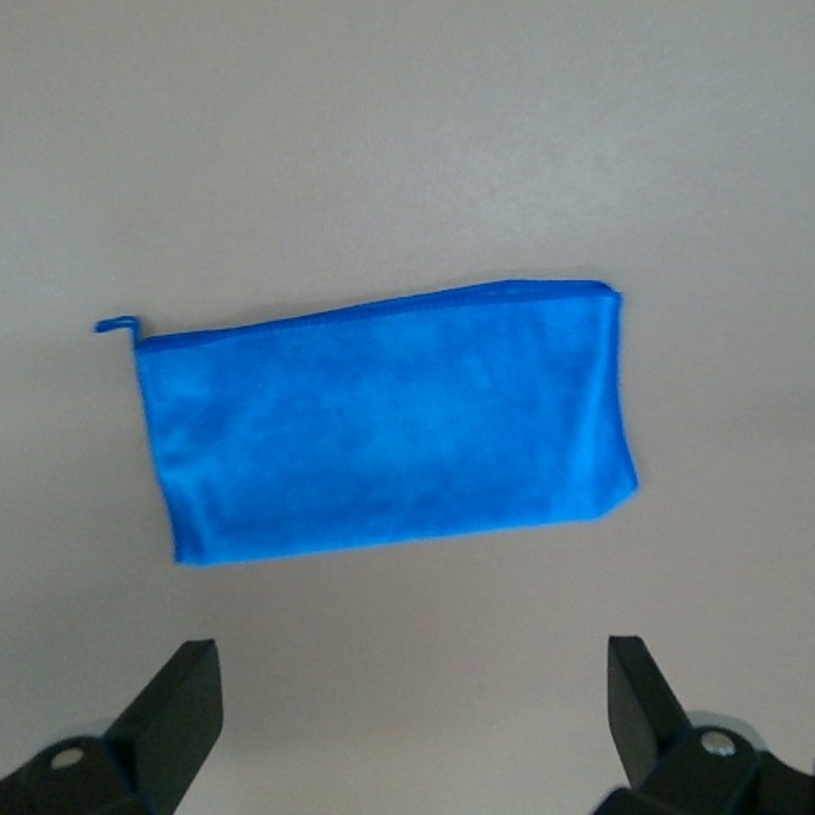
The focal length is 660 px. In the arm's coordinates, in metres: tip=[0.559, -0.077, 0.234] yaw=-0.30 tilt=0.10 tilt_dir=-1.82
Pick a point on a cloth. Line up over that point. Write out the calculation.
Cloth: pixel (455, 411)
Where the gripper would land: (433, 424)
Error right in the picture ≈ 0.013 m
Error up in the picture ≈ 0.008 m
Picture right, in the arm's axes = (cos(yaw), sin(yaw)) = (cos(-0.30), sin(-0.30)) = (0.955, -0.296)
Picture up, in the arm's axes = (-sin(yaw), cos(yaw)) = (0.296, 0.955)
Move = error right × picture right + error up × picture up = 0.013 × (0.955, -0.296) + 0.008 × (0.296, 0.955) = (0.015, 0.004) m
Target = tip + move = (0.559, -0.077) + (0.015, 0.004) = (0.574, -0.073) m
Distance to move = √(0.015² + 0.004²) = 0.016 m
Lined up before the move (within 0.02 m)? 0.016 < 0.02, so yes
